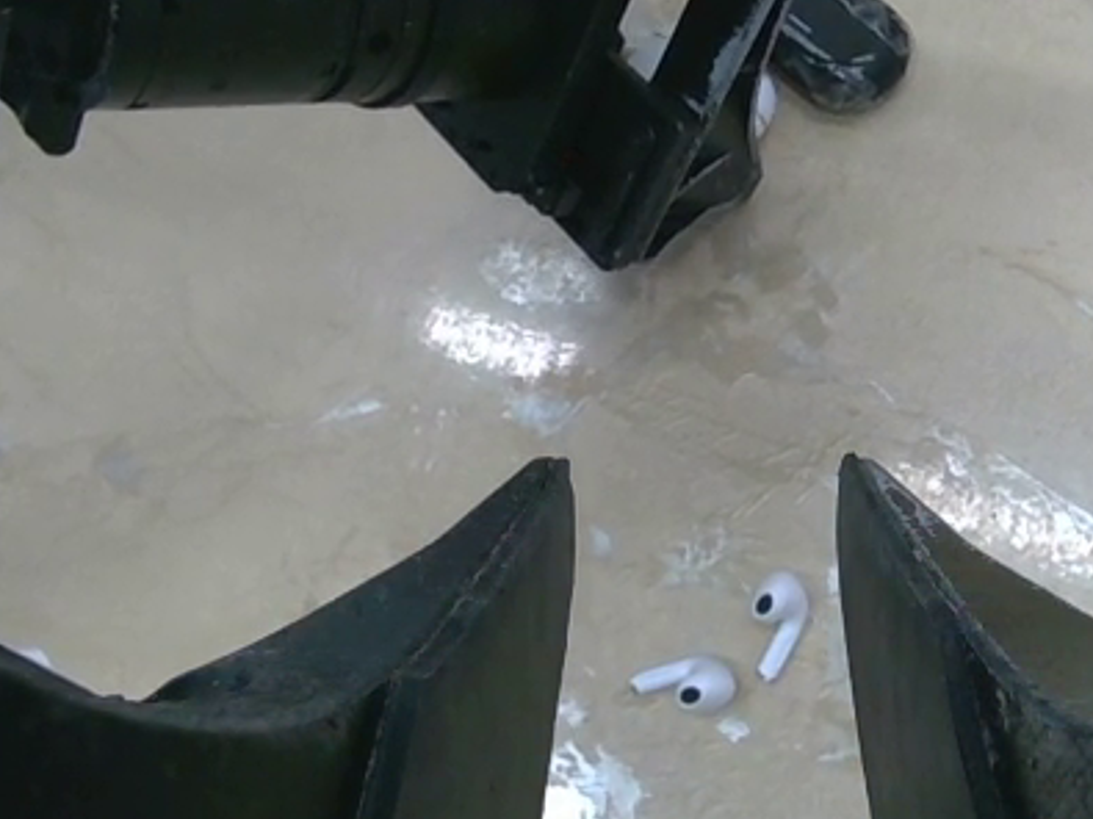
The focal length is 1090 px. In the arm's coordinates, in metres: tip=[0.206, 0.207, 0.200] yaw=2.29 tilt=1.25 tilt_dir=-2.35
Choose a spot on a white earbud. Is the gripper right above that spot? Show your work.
White earbud: at (778, 604)
Where the gripper would land: (843, 633)
Gap right in the picture ≈ -0.016 m
Gap up in the picture ≈ 0.007 m
Picture right, in the arm's axes = (cos(yaw), sin(yaw)) = (cos(2.29), sin(2.29)) = (-0.659, 0.752)
Picture up, in the arm's axes = (-sin(yaw), cos(yaw)) = (-0.752, -0.659)
Move = gap right × picture right + gap up × picture up = -0.016 × (-0.659, 0.752) + 0.007 × (-0.752, -0.659) = (0.005, -0.017) m
Goal = tip + move = (0.206, 0.207) + (0.005, -0.017) = (0.211, 0.190) m
Distance to move = √(0.005² + (-0.017)²) = 0.018 m
Lined up (within 0.02 m)? 0.018 < 0.02, so yes
